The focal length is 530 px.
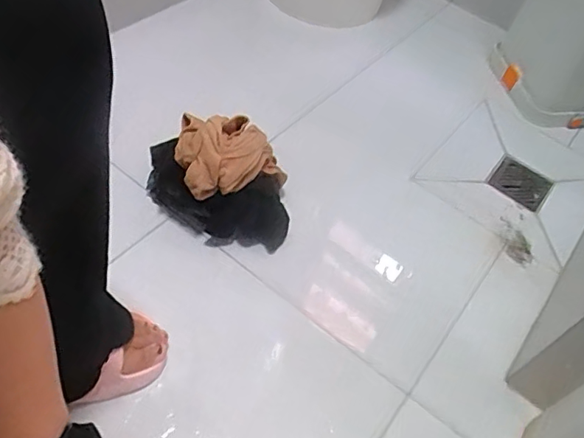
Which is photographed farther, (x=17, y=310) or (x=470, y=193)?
(x=470, y=193)

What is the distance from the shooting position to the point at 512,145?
3.321 feet

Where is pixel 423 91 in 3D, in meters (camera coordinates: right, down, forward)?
(0.268, -0.261, 1.070)

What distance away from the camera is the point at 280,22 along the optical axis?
1.121 metres

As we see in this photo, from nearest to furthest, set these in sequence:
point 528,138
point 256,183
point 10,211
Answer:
point 10,211 < point 256,183 < point 528,138

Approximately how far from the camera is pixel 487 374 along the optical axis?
69.8cm

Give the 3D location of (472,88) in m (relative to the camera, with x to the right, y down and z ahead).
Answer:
(0.371, -0.268, 1.079)

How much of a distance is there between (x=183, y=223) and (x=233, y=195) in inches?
3.39

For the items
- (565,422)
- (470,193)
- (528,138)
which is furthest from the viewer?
(528,138)

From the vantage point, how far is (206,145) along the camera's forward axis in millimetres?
664

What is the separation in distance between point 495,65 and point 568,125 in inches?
7.33

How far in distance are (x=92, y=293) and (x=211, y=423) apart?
0.210 m

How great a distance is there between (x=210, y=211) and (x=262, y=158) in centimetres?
10.3

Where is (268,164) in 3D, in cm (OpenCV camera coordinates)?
(-3.4, -7.7, 74.2)

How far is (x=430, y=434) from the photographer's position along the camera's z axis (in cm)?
63.1

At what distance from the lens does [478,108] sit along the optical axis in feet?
3.504

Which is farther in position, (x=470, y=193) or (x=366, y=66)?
(x=366, y=66)

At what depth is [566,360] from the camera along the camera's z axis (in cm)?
63.5

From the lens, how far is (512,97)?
105.2 centimetres

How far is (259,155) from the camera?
2.342 ft

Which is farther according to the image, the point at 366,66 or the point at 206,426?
the point at 366,66

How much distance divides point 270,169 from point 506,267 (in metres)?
0.388

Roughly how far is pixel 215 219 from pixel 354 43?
0.570 metres
